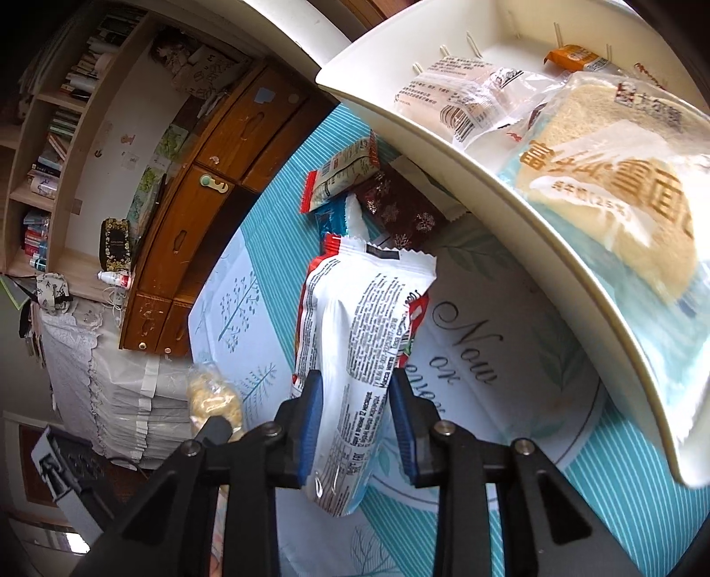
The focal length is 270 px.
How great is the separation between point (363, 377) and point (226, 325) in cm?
25.6

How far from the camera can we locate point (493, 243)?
14.8 centimetres

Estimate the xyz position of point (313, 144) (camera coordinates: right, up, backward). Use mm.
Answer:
(-52, 195, -284)

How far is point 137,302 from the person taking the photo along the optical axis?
0.733 m

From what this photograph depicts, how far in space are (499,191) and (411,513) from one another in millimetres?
185

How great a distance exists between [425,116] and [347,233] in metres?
0.104

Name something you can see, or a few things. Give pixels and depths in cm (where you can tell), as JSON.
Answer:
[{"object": "white tray", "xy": [532, 199], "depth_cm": 8.9}, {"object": "bread pack", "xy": [612, 187]}]

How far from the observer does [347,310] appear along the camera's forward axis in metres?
0.120

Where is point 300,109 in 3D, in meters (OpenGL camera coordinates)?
(-0.150, 0.533, -0.584)

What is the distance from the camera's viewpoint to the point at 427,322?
6.51 inches

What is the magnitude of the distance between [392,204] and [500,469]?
0.572 ft

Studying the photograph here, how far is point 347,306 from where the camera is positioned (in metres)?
0.121

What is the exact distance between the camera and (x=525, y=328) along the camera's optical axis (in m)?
0.129

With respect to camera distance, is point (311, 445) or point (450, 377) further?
point (450, 377)

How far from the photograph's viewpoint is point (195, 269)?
0.993m

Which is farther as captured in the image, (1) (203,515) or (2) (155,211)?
(2) (155,211)

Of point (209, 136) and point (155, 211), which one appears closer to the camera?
point (209, 136)

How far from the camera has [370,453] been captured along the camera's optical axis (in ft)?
0.366
